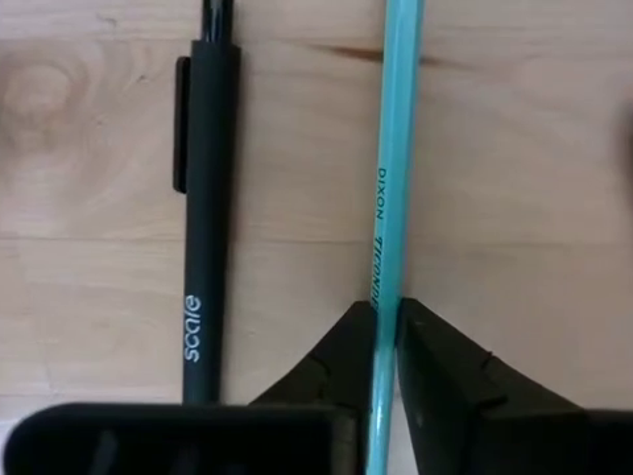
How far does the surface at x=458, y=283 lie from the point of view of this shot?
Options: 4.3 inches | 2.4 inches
4.3 inches
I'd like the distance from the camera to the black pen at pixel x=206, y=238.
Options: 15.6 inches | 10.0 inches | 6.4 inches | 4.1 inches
4.1 inches
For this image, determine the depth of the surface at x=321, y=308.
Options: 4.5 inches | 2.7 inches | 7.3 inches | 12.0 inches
4.5 inches
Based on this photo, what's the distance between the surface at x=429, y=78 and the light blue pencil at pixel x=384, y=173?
0.9 inches
